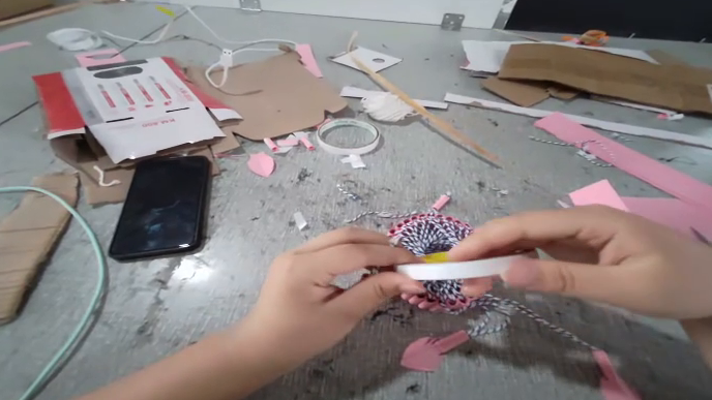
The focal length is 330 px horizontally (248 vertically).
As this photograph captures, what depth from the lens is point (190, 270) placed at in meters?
0.310

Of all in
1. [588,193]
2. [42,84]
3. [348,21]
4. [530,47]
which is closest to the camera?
[588,193]

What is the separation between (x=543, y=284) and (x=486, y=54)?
65.1 cm

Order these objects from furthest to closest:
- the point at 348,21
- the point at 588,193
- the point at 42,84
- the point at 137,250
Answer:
the point at 348,21
the point at 42,84
the point at 588,193
the point at 137,250

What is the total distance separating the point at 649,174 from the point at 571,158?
9.9cm

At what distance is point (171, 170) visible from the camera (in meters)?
0.370

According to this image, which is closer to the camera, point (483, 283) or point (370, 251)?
point (483, 283)

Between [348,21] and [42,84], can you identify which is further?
[348,21]

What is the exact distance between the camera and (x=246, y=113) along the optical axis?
0.472 meters

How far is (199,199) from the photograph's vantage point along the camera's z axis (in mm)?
351

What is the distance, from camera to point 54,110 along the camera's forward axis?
413 millimetres

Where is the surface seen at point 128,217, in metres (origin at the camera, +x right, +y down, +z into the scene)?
(-0.227, 0.022, 0.332)

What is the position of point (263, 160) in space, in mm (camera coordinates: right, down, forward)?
(-116, -68, 410)

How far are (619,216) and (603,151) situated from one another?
380 millimetres

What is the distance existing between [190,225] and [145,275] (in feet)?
0.222

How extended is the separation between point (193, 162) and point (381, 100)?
0.920 ft

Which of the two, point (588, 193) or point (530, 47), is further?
point (530, 47)

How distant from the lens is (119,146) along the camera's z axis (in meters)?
0.387

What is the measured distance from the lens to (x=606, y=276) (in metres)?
0.151

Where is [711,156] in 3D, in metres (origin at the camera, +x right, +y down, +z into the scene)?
(0.523, -0.086, 0.466)

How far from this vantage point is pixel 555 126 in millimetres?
487

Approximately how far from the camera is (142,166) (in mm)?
377

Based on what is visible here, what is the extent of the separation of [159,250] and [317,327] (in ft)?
0.675
